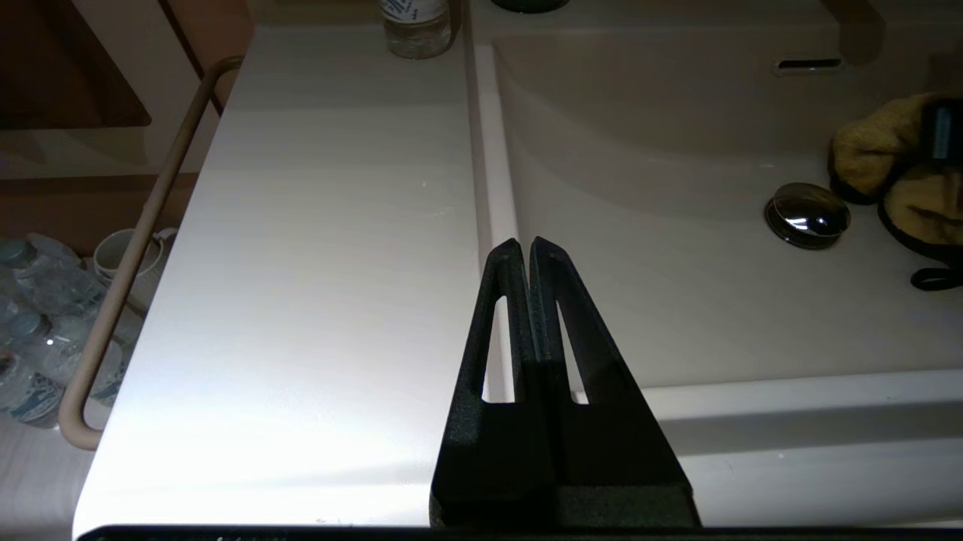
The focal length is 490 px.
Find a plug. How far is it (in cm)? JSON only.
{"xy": [808, 216], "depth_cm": 45.9}
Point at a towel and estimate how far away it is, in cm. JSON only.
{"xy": [895, 166], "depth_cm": 47.0}
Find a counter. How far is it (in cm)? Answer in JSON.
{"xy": [315, 264], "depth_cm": 39.8}
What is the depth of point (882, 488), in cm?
27.2
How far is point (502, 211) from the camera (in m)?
0.313
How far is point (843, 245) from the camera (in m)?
0.451
